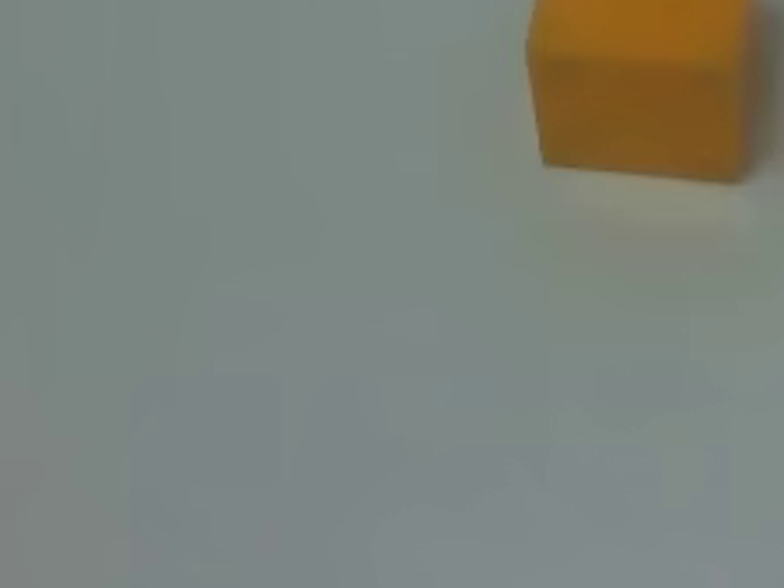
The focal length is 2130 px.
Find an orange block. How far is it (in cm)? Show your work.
Position in the image: (642, 22)
Opposite edges: (530, 29), (753, 44)
Size in pixels = sqrt((753 - 530)^2 + (44 - 29)^2) = 224 px
Real size: about 4.1 cm
Distance = focal length * real size / size in pixels = 2130 * 4.1 / 224 = 39.0 cm
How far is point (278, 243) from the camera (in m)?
0.422
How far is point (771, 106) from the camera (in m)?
0.431
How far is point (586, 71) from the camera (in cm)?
39.8
